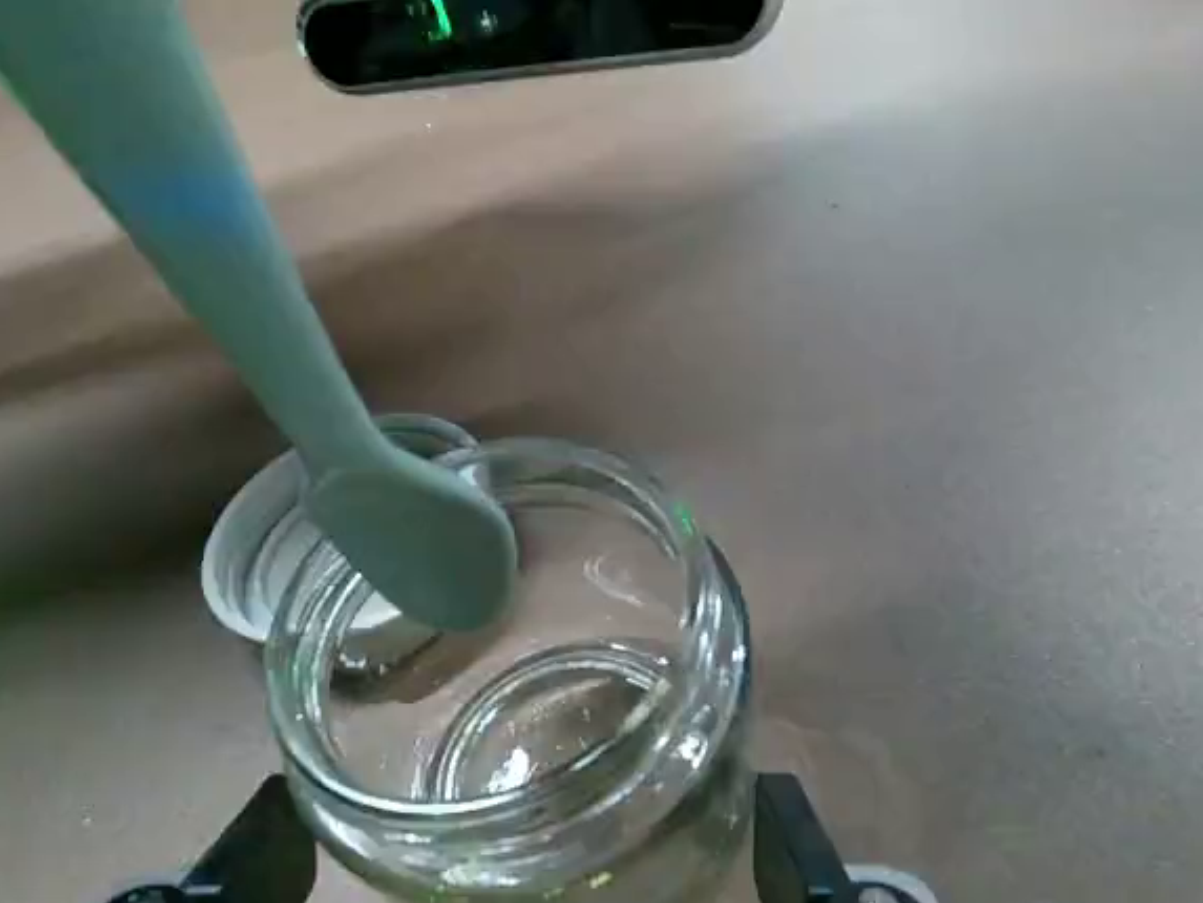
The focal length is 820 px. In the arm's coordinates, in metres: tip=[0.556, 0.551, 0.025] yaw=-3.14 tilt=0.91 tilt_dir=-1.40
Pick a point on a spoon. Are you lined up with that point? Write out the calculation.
Spoon: pixel (227, 271)
Going straight down, the gripper lands at: (540, 791)
Offset right in the picture ~ -0.021 m
Offset up in the picture ~ 0.033 m
Picture right, in the arm's axes = (cos(yaw), sin(yaw)) = (cos(-3.14), sin(-3.14)) = (-1.000, -0.002)
Picture up, in the arm's axes = (-sin(yaw), cos(yaw)) = (0.002, -1.000)
Move = offset right * picture right + offset up * picture up = -0.021 * (-1.000, -0.002) + 0.033 * (0.002, -1.000) = (0.021, -0.033) m
Target = tip + move = (0.556, 0.551) + (0.021, -0.033) = (0.577, 0.518) m
Distance to move = sqrt(0.021**2 + (-0.033)**2) = 0.039 m
Lined up (within 0.02 m)? 0.039 >= 0.02, so no
